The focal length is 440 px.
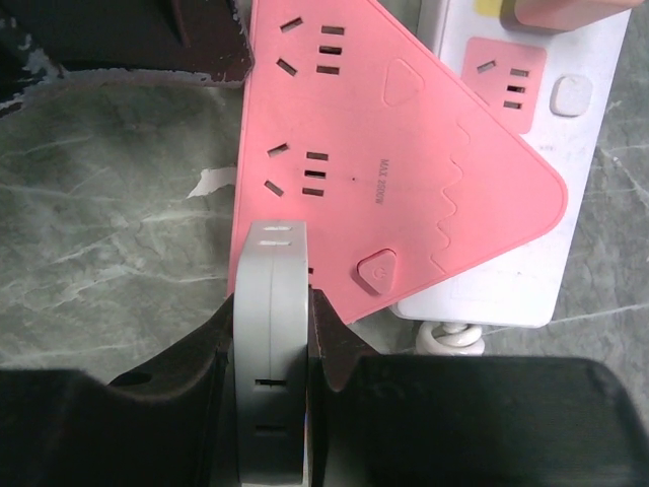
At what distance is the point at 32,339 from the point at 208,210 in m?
0.088

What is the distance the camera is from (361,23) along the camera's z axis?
0.472ft

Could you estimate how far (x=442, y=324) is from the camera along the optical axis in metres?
0.214

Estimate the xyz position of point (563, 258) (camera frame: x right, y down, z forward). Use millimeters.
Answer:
(107, 7, 204)

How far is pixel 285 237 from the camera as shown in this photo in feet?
0.392

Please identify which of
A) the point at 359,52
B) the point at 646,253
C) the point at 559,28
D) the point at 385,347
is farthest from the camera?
the point at 646,253

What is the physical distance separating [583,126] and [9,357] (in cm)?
25.6

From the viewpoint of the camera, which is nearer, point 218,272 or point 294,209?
point 294,209

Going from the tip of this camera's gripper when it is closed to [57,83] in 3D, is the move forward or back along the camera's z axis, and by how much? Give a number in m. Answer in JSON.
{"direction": "back", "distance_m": 0.074}

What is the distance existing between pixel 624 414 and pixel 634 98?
0.942 feet

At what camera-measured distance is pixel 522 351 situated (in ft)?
0.905

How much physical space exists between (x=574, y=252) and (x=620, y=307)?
6.5 centimetres

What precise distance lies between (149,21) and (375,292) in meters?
0.111

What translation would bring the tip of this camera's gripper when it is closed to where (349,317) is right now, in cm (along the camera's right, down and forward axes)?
(2.4, 0.9, 1.6)

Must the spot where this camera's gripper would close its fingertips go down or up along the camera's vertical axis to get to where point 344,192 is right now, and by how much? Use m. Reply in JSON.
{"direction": "up", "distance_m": 0.036}

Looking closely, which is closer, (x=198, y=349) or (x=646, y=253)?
(x=198, y=349)

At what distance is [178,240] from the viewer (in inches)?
7.19

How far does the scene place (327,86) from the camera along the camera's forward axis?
0.489 feet

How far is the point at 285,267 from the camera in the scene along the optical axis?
0.100m

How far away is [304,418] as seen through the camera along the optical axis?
0.102 metres

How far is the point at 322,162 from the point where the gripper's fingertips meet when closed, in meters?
0.049

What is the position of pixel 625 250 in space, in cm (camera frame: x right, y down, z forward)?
(18.9, 0.4, 28.6)

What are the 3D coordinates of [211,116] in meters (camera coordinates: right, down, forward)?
(-0.046, -0.052, 0.175)

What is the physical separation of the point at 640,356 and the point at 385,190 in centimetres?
27.7

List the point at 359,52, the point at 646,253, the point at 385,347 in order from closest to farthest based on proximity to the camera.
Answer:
the point at 359,52
the point at 385,347
the point at 646,253

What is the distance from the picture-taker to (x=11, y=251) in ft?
0.527

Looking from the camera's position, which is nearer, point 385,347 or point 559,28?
point 559,28
